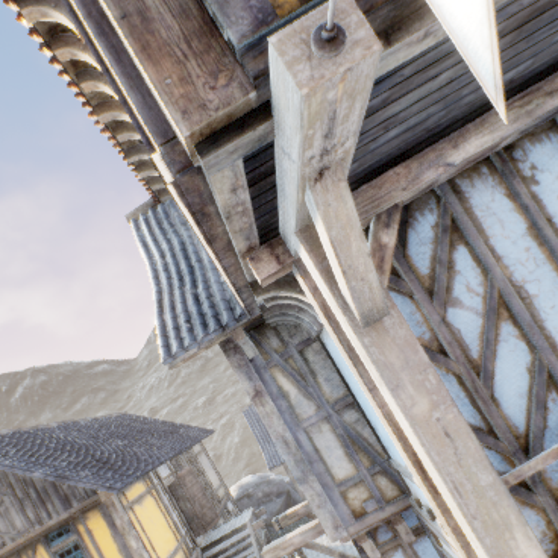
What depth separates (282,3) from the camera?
1844mm

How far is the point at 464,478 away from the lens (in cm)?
233

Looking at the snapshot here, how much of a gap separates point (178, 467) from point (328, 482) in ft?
40.1

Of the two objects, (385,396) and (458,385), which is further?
(458,385)

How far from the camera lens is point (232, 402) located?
73.3 metres

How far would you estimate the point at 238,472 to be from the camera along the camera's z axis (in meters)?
51.4

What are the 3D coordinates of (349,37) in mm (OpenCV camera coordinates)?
(190, -647, 1487)

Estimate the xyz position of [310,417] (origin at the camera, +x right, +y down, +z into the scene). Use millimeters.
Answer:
(389, 1785, 5960)

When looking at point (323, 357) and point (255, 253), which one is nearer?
point (255, 253)

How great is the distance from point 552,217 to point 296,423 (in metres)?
3.65

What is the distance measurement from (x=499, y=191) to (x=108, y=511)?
10.8 metres

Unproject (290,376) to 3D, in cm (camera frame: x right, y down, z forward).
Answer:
(14, 129, 610)

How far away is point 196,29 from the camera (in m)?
1.83

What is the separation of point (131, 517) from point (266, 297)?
9.51 meters

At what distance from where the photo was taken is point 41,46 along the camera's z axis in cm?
486

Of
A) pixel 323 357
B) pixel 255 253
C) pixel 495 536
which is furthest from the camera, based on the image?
pixel 323 357

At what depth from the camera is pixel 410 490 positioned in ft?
18.0

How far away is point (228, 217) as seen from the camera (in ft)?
8.04

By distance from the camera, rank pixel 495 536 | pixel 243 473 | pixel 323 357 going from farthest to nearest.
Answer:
pixel 243 473, pixel 323 357, pixel 495 536

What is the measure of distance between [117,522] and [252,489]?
13.5m

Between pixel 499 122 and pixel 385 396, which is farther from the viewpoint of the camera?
pixel 499 122

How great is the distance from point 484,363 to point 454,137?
1504 mm

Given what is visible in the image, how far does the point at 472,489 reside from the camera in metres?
2.32
